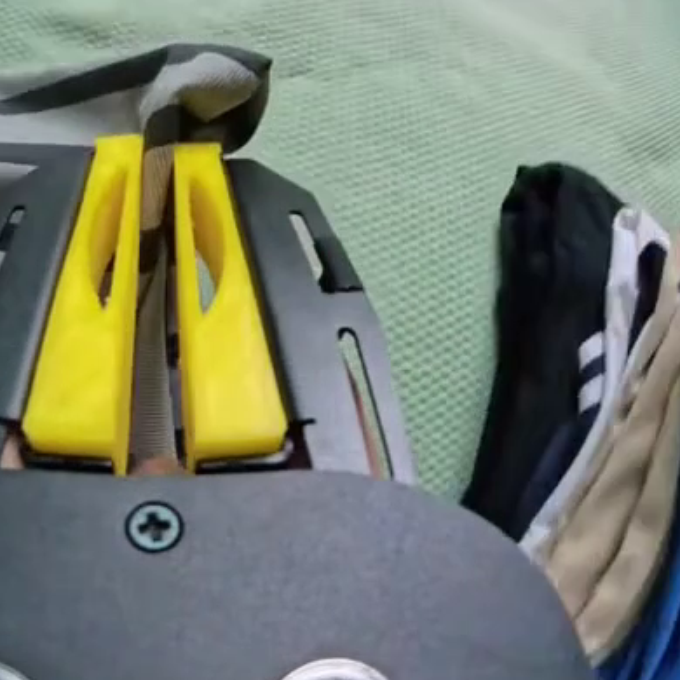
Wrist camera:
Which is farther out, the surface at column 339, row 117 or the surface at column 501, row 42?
the surface at column 501, row 42
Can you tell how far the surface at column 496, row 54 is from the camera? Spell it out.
thirty-six centimetres
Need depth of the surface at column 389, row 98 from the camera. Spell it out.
thirty-one centimetres
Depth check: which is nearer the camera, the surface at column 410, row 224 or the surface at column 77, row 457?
the surface at column 77, row 457
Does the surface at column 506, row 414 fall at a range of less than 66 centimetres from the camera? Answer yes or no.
yes
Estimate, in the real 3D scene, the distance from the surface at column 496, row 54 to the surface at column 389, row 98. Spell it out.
thirteen centimetres
